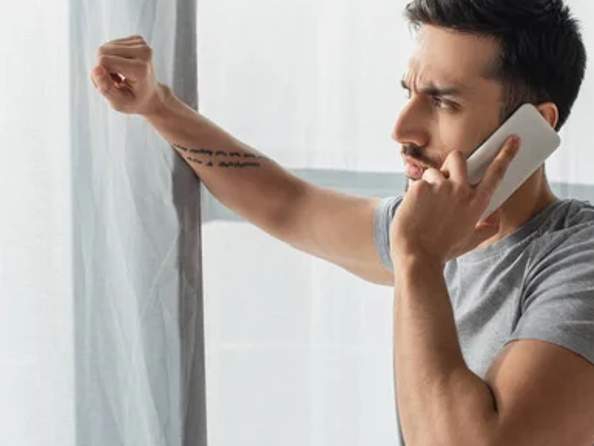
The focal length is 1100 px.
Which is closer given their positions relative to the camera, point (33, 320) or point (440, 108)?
point (33, 320)

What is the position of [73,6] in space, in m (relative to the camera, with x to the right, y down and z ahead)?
(-0.23, -0.22, 1.13)

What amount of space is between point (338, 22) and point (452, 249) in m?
0.34

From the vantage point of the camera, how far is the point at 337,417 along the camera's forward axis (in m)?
1.37

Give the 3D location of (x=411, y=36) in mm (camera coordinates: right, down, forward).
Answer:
(149, -243, 1426)

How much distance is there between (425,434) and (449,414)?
3cm

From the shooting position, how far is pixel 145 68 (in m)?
1.14

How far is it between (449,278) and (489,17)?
34 cm

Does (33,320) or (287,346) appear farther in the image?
(287,346)

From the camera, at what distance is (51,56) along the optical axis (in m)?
1.11

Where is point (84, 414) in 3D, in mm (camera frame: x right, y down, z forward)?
(-220, 197, 1133)

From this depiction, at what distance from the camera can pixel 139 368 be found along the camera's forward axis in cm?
118

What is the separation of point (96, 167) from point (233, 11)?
0.26m

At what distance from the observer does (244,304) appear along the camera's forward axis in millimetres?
1290

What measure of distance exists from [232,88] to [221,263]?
0.67 ft

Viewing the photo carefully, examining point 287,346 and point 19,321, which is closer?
point 19,321

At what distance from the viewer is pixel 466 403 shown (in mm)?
1055

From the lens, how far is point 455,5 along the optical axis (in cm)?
128

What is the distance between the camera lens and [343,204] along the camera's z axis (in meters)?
1.39

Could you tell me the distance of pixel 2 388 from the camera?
3.50 feet

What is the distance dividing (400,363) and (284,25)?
45 cm
